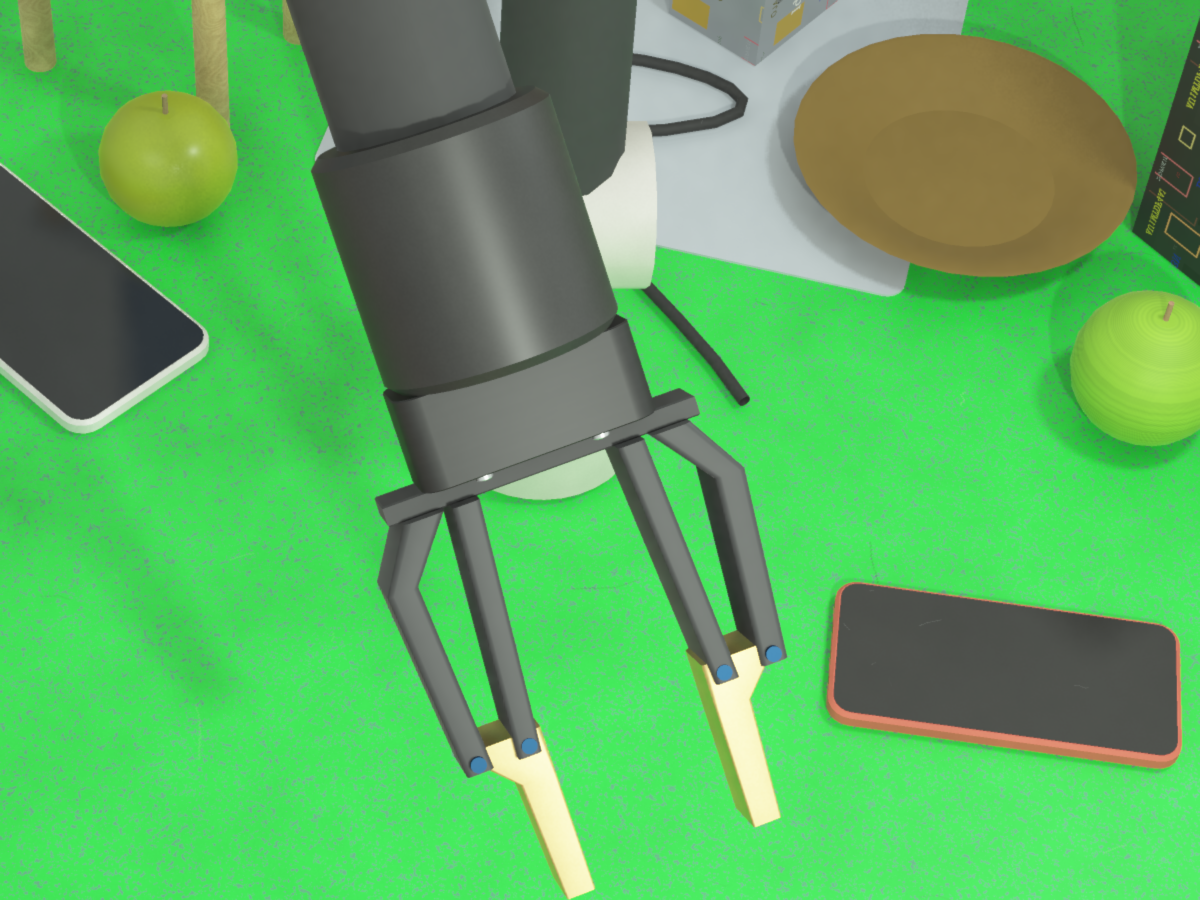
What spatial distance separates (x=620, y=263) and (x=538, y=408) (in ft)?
1.074

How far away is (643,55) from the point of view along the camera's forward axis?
4.408 feet

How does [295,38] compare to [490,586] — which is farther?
[295,38]

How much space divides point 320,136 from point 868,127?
10.18 inches

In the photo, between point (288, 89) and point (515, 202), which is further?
point (288, 89)

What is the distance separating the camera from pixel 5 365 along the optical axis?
118.8 centimetres

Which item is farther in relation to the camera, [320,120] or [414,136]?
[320,120]

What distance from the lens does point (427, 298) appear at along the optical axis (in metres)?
0.731

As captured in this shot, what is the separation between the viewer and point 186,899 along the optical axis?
1.039m

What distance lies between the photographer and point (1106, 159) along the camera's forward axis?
1306 mm

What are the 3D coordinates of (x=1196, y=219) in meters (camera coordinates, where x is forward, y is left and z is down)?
(1.261, -0.270, -0.104)

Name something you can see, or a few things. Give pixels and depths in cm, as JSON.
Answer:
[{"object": "plate", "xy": [965, 155], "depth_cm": 131.8}]

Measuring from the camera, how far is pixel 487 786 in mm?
1080

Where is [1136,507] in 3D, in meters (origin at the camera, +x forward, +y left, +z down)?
(1.194, -0.230, 0.025)

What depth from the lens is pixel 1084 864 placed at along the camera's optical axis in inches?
42.43

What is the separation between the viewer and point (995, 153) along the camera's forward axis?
132.1 cm

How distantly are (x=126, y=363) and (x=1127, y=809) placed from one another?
0.457m

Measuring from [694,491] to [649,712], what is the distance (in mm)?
116
